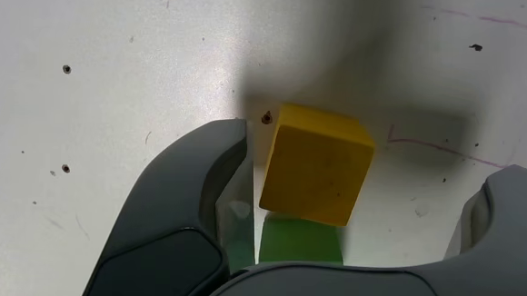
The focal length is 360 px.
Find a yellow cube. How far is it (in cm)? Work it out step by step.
Location: (322, 150)
Opposite edges: (270, 154), (365, 177)
Span in the image = √((365 - 270)² + (177 - 154)²) = 98 px
True span ≈ 4.1 cm
Distance = focal length · true span / span in the image = 360 · 4.1 / 98 = 15.1 cm
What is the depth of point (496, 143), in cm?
17.3
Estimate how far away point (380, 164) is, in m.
0.18
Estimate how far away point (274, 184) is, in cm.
15.6
